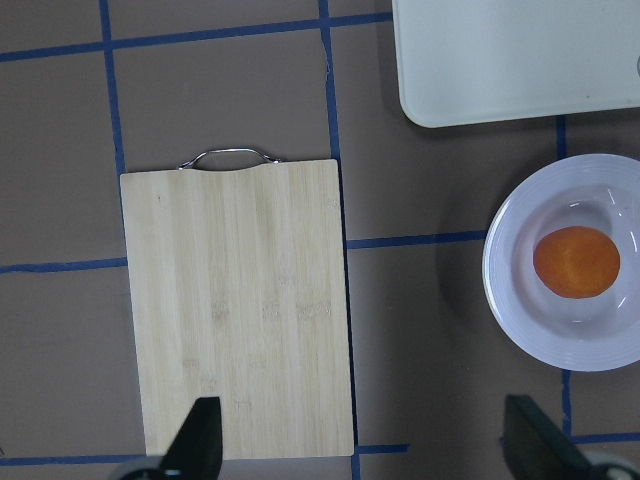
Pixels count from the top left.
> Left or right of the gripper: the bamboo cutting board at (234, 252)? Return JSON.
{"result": "left"}
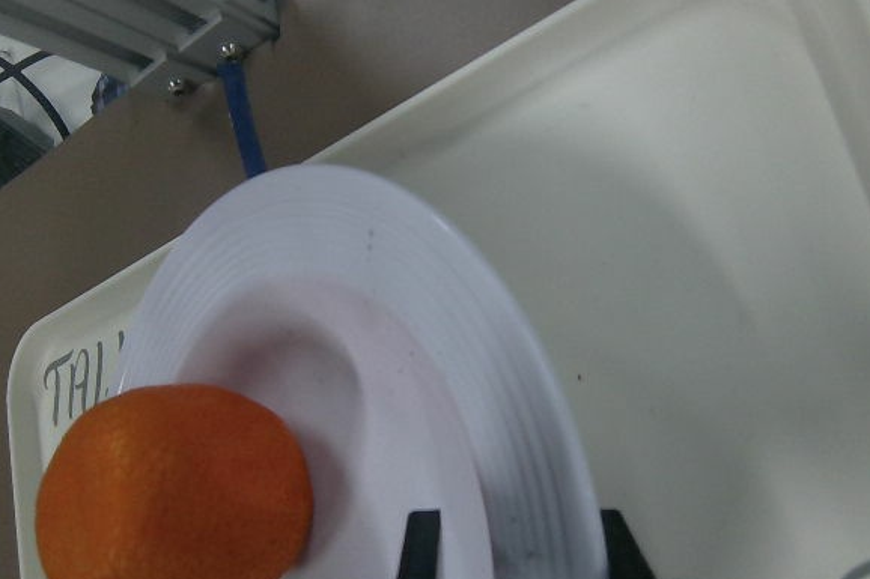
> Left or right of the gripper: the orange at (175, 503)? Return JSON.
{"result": "left"}
